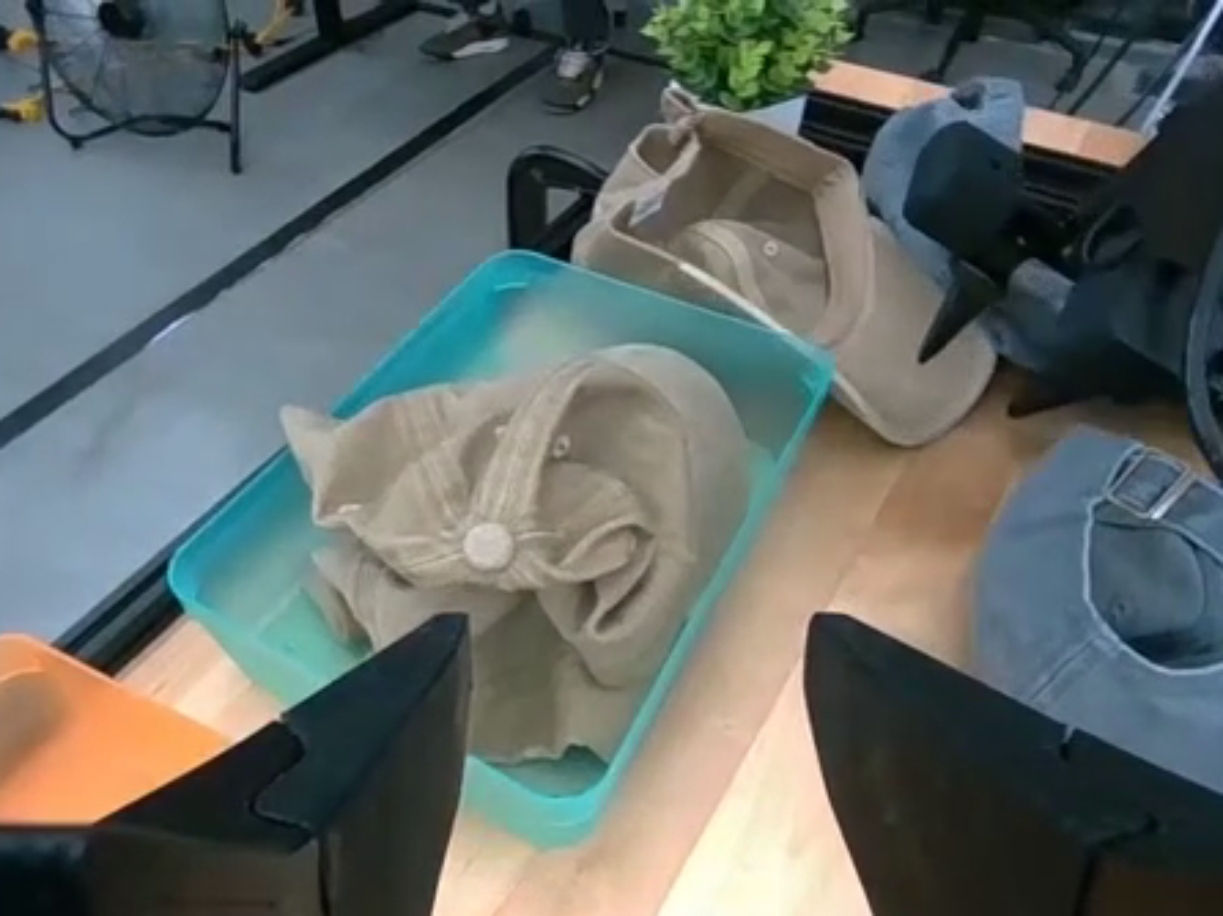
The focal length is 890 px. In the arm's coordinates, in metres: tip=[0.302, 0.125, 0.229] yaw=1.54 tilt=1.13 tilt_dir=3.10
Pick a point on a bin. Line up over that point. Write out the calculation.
Bin: pixel (245, 563)
Where the gripper would land: below the picture
Error right in the picture: about -0.131 m
Error up in the picture: about 0.182 m
Picture right, in the arm's axes = (cos(yaw), sin(yaw)) = (cos(1.54), sin(1.54)) = (0.031, 1.000)
Picture up, in the arm's axes = (-sin(yaw), cos(yaw)) = (-1.000, 0.031)
Move = error right * picture right + error up * picture up = -0.131 * (0.031, 1.000) + 0.182 * (-1.000, 0.031) = (-0.186, -0.125) m
Goal = tip + move = (0.302, 0.125) + (-0.186, -0.125) = (0.116, 0.000) m
Length of the move = sqrt((-0.186)^2 + (-0.125)^2) = 0.224 m
Lined up to begin with (within 0.02 m)? 0.224 >= 0.02, so no
